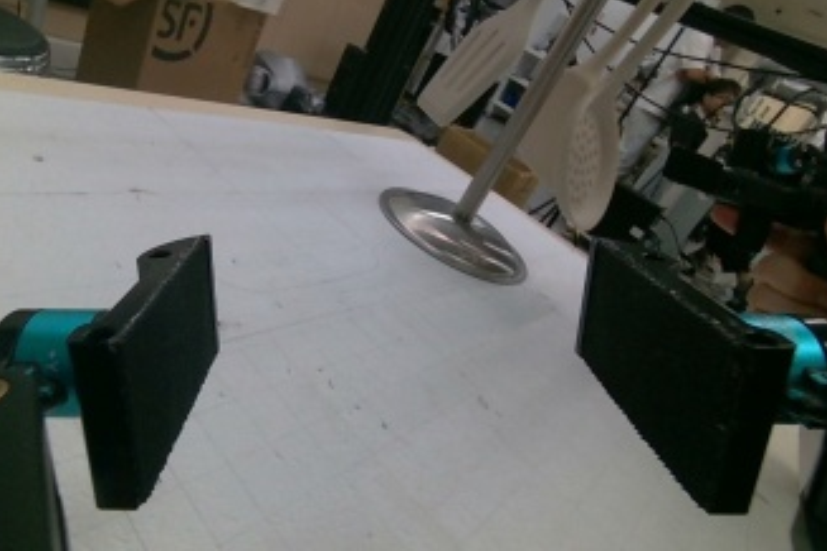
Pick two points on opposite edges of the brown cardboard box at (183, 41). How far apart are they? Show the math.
Real size ~ 56.0 cm
Edges: (88, 14), (251, 61)
Size in pixels = sqrt((251 - 88)**2 + (61 - 14)**2) = 170 px
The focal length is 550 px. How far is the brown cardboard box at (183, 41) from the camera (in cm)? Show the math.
Depth = focal length * real size / size in pixels = 550 * 56.0 / 170 = 181.2 cm
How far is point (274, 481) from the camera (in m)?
0.20
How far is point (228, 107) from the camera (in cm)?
53.4
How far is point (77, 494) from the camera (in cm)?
16.5
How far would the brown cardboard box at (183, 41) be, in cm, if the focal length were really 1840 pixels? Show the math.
Depth = focal length * real size / size in pixels = 1840 * 56.0 / 170 = 606.1 cm
